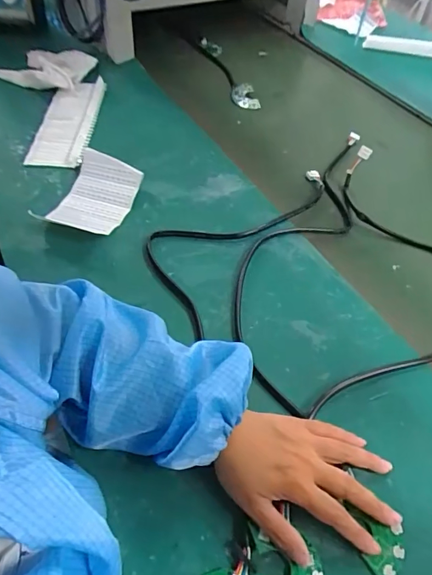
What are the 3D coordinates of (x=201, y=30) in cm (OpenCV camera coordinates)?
(-3.0, -53.2, 91.3)

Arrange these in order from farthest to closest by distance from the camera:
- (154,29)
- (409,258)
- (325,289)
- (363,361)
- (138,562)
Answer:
(154,29), (409,258), (325,289), (363,361), (138,562)

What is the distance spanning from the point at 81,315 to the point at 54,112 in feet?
1.602

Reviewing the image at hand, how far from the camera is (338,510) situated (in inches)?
13.06

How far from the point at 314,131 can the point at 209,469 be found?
2.119 feet

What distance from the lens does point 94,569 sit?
0.853ft

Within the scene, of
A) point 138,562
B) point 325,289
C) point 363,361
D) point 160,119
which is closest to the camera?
point 138,562

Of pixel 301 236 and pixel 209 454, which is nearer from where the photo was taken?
pixel 209 454

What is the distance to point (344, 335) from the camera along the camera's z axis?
0.467 meters

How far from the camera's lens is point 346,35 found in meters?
0.990

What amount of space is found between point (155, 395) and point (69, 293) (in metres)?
0.123

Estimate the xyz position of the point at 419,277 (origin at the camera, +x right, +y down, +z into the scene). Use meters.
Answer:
(0.252, -0.012, 0.544)

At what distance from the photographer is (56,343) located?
0.355 metres

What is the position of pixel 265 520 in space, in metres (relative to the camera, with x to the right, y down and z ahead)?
(0.037, 0.175, 0.326)

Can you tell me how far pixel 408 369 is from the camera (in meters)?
0.441

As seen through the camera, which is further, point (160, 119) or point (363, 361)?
point (160, 119)

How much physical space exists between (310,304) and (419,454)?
7.21 inches

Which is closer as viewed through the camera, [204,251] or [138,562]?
[138,562]

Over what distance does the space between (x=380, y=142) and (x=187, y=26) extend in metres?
0.465

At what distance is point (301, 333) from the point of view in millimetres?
470

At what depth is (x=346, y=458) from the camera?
0.362 m

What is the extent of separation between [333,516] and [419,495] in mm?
90

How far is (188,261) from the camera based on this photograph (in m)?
0.527
